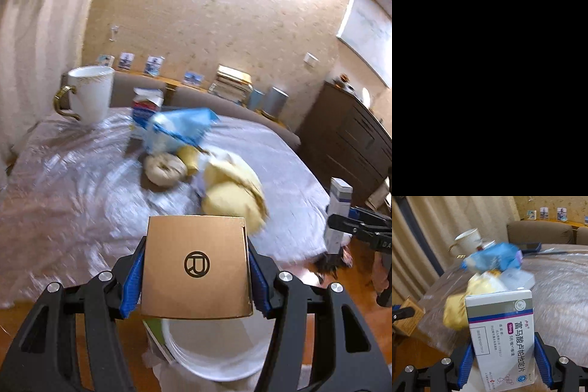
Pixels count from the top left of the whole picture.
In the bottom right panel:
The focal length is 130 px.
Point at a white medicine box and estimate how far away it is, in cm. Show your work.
Position in the image: (503, 342)
Edge pixels: (473, 345), (534, 337)
Size in pixels = √((534 - 473)² + (345 - 337)²) = 62 px
Actual size ≈ 5.0 cm
Depth = focal length × actual size / size in pixels = 130 × 5.0 / 62 = 10.5 cm
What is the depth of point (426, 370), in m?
0.067
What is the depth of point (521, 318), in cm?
9.9
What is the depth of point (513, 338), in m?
0.099
